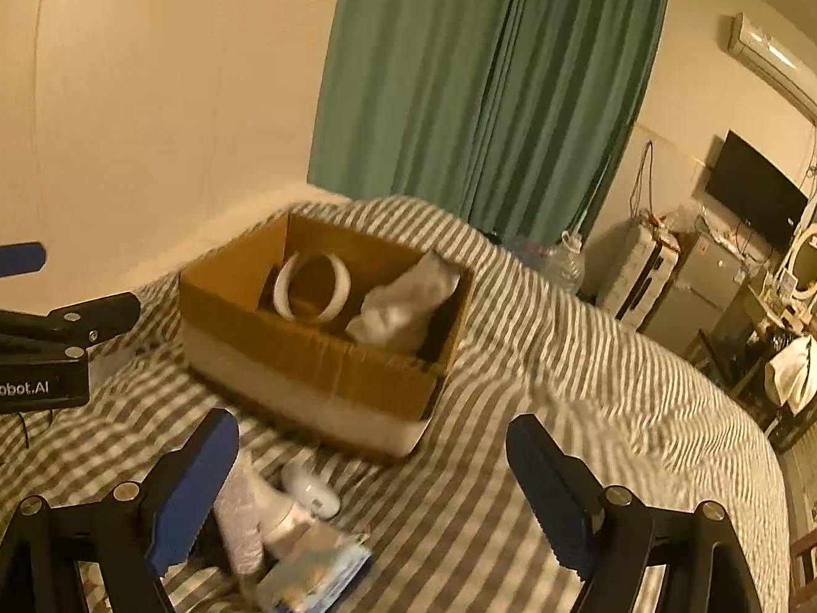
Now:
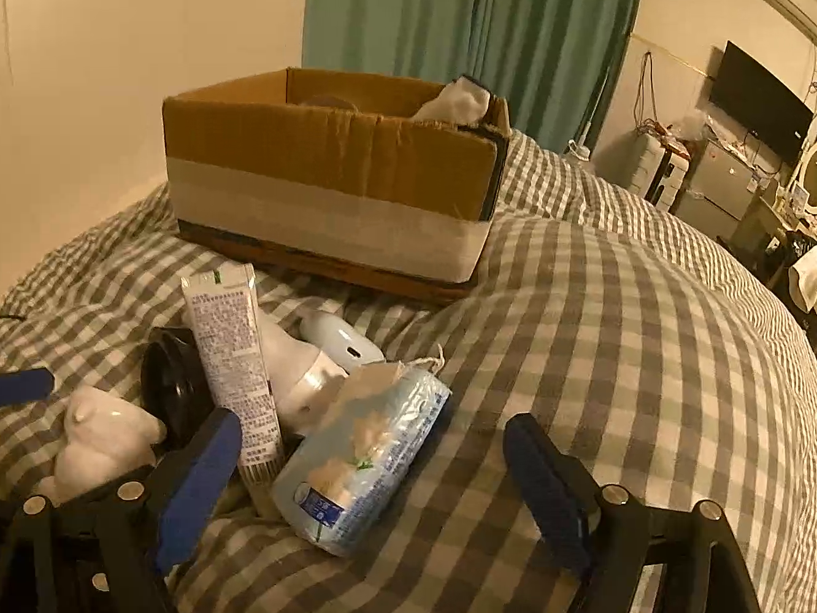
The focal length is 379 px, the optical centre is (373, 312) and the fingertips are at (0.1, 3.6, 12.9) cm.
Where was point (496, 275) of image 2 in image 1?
[431, 451]
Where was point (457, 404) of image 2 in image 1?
[374, 561]
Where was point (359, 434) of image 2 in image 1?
[309, 574]
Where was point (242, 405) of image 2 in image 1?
[239, 539]
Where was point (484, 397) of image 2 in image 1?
[390, 562]
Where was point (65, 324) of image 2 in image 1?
[97, 437]
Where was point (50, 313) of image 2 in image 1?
[80, 421]
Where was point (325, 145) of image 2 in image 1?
[307, 358]
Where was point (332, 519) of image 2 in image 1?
out of view
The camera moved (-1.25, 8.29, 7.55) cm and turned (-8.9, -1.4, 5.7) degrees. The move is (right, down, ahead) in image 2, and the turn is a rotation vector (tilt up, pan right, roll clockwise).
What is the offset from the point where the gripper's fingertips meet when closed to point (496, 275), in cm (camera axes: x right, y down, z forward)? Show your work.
Same point in image 1: (431, 451)
Lens distortion: too large to triangulate
Depth by eye ≈ 22.5 cm
Right of the camera ≈ 7.6 cm
Down from the camera ≈ -2.3 cm
Offset = (right, down, depth) - fingertips = (7.6, -2.3, 22.5) - (0.1, 3.6, 12.9) = (7.5, -5.9, 9.6) cm
Between the fingers? no
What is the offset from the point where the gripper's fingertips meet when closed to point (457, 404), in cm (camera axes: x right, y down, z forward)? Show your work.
Same point in image 1: (374, 561)
Lens distortion: too large to triangulate
Depth by eye ≈ 14.0 cm
Right of the camera = (x - centre x) × depth / focal length = (457 - 373) × 14.0 / 379 = 3.1 cm
Down from the camera = (y - centre y) × depth / focal length = (404 - 312) × 14.0 / 379 = 3.4 cm
Offset = (right, down, depth) - fingertips = (3.1, 3.4, 14.0) - (0.1, 3.6, 12.9) = (3.0, -0.2, 1.1) cm
Between the fingers? maybe
